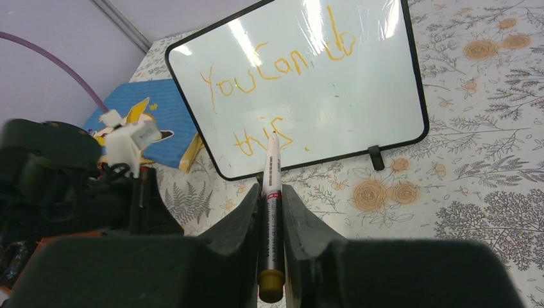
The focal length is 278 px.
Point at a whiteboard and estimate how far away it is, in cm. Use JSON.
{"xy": [359, 89], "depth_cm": 32.3}
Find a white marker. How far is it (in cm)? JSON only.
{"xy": [272, 163], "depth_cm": 17.0}
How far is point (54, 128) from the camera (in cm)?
23.8
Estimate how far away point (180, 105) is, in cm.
60.5
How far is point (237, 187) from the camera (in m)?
0.450
